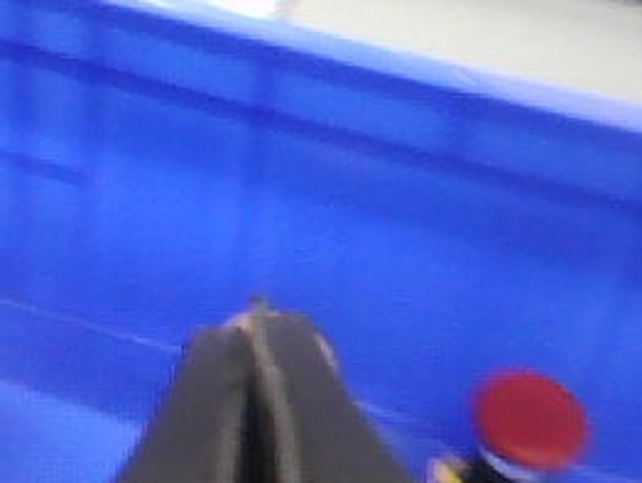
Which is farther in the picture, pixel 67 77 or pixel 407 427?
pixel 407 427

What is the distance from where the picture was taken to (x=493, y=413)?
1.297 ft

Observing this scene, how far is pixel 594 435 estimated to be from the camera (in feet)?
1.530

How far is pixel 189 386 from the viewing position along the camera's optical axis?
0.101m

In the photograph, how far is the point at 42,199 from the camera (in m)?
0.457

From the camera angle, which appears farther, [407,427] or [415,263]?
[407,427]

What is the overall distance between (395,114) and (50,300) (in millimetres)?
175

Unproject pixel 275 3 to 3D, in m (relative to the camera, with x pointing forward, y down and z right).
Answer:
(0.750, -0.150, -0.028)

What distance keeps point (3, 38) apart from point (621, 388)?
25.4 cm

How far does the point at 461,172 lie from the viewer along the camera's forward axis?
40.9cm

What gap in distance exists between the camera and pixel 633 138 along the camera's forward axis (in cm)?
38.7

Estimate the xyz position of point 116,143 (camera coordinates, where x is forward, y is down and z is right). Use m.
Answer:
(0.433, -0.035, -0.074)

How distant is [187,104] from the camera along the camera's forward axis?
1.363 feet

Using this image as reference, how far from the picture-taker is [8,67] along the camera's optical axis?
42.3 cm

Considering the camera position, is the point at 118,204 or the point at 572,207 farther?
the point at 118,204

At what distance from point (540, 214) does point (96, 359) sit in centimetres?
18.4

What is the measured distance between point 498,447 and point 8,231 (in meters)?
0.207
